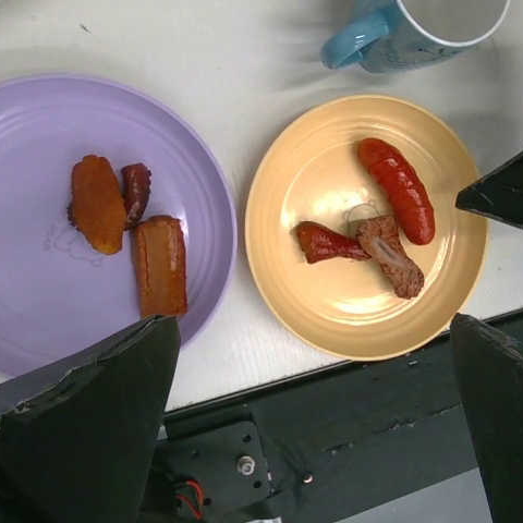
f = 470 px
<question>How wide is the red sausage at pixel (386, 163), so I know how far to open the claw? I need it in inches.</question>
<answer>Around 1.1 inches across.</answer>
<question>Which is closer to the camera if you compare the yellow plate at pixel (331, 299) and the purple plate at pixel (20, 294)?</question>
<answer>The purple plate, by the look of it.</answer>
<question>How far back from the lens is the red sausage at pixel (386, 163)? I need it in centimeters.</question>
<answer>About 35.3 centimeters.</answer>
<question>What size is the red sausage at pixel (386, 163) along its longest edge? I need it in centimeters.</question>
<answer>close to 9.0 centimeters</answer>
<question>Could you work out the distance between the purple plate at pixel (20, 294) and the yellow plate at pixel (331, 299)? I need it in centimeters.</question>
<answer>About 21.7 centimeters.</answer>
